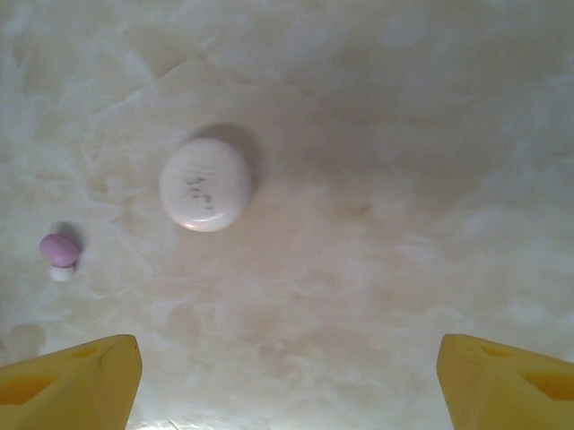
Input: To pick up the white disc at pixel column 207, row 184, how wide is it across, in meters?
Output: 0.049 meters wide.
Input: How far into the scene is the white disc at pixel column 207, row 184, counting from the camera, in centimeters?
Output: I'd estimate 18.4 centimeters.
